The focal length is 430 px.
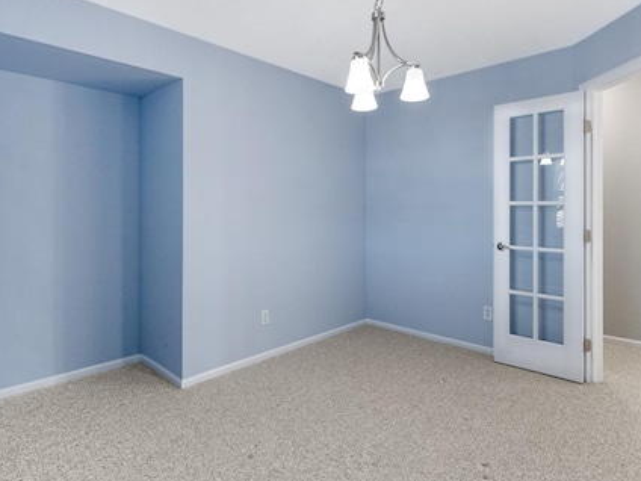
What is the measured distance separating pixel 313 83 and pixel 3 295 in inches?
120

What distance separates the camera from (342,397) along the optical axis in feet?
10.0

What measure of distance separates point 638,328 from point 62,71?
17.2 ft

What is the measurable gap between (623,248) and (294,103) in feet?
11.2

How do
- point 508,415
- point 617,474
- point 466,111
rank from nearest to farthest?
point 617,474 → point 508,415 → point 466,111

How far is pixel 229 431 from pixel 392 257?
2530 millimetres

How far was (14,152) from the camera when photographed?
2979mm

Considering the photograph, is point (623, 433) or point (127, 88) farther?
point (127, 88)

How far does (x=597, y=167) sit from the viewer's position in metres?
3.17

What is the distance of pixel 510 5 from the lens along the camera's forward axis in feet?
8.31

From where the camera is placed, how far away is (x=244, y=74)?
3.45 meters

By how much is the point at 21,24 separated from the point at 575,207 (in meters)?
3.82

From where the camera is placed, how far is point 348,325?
15.1 ft

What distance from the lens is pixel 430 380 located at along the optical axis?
3305mm

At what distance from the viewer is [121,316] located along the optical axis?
364cm

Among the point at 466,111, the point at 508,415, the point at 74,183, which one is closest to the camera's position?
the point at 508,415

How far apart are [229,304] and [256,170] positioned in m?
1.14

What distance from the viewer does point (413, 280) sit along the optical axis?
173 inches

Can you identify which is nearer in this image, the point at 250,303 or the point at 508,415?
the point at 508,415

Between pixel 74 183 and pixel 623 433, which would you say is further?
pixel 74 183

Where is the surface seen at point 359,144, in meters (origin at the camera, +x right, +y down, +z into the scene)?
(0.43, -1.07, 4.63)

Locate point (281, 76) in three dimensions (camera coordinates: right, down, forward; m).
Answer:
(-0.35, -1.49, 3.76)

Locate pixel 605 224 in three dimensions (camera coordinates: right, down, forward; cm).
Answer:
(277, -16, 411)
